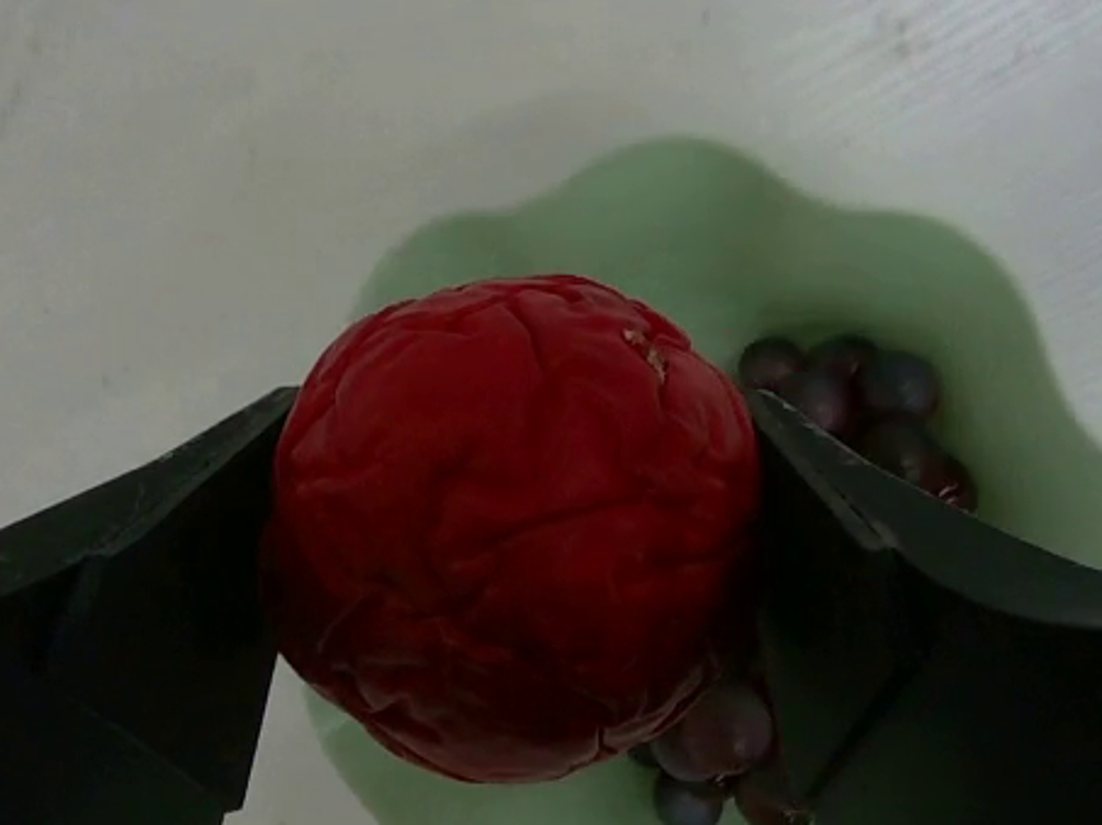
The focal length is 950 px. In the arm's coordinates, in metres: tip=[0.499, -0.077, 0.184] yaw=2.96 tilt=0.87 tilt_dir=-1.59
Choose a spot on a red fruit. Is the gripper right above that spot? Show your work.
Red fruit: pixel (507, 548)
Spot straight below the gripper: (520, 413)
Gap right in the image ≈ 0.010 m
Gap up in the image ≈ -0.007 m
Image right, in the arm's axes = (cos(yaw), sin(yaw)) = (cos(2.96), sin(2.96)) = (-0.984, 0.181)
Image up, in the arm's axes = (-sin(yaw), cos(yaw)) = (-0.181, -0.984)
Move = gap right × image right + gap up × image up = 0.010 × (-0.984, 0.181) + (-0.007) × (-0.181, -0.984) = (-0.009, 0.009) m
Target = tip + move = (0.499, -0.077) + (-0.009, 0.009) = (0.490, -0.068) m
Distance to move = √((-0.009)² + 0.009²) = 0.013 m
Lined up (within 0.02 m)? 0.013 < 0.02, so yes
